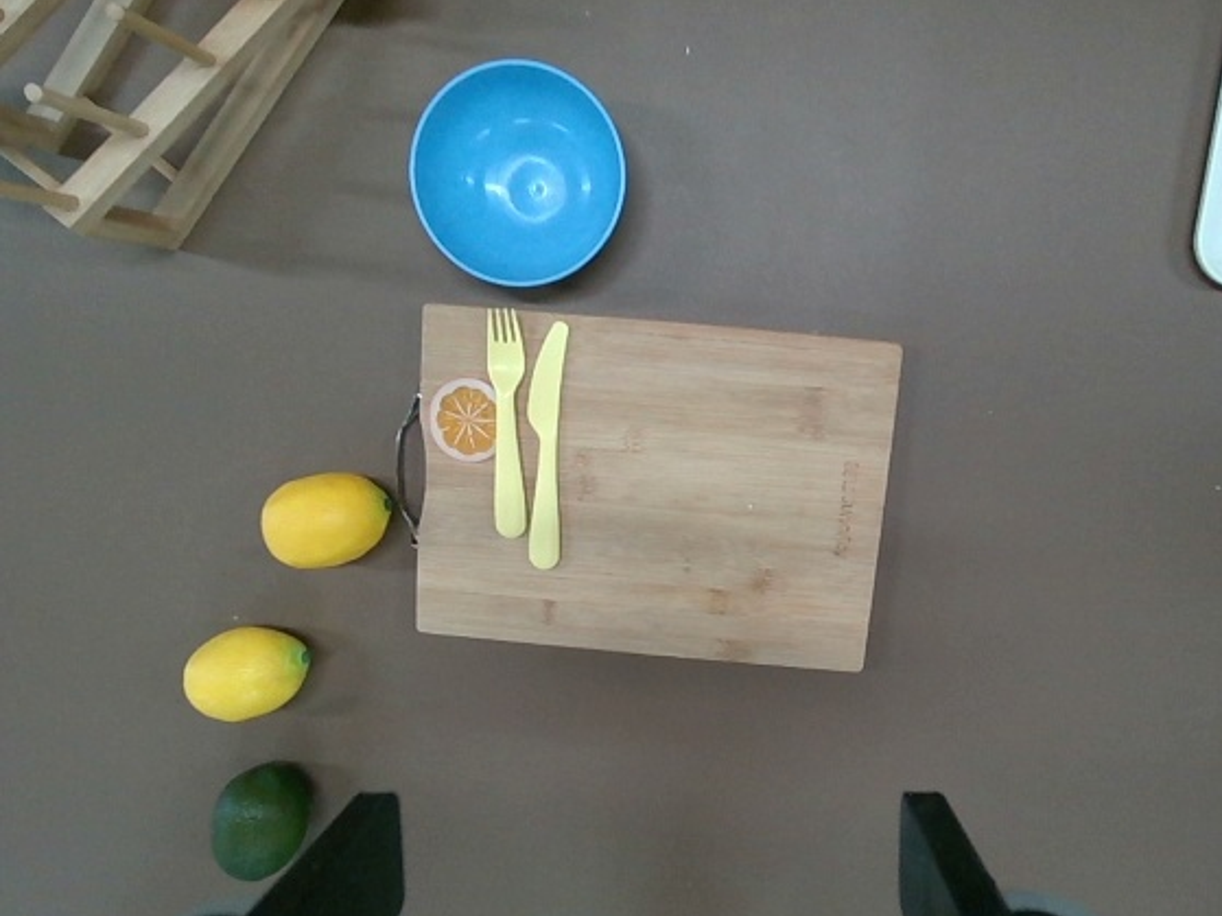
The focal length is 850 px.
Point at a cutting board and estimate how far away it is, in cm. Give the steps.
Location: (722, 449)
Endpoints: (427, 468), (882, 508)
Apparent size = sqrt((882 - 427)^2 + (508 - 468)^2) = 457 px
Physical size: about 32.1 cm
Distance = focal length * physical size / apparent size = 850 * 32.1 / 457 = 59.7 cm
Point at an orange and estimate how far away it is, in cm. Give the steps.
Location: (464, 405)
Endpoints: (462, 379), (462, 460)
Apparent size = 460 - 379 = 81 px
Physical size: about 5.6 cm
Distance = focal length * physical size / apparent size = 850 * 5.6 / 81 = 58.8 cm
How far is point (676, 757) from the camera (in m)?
0.645
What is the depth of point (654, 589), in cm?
61.0
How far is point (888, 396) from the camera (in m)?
0.582
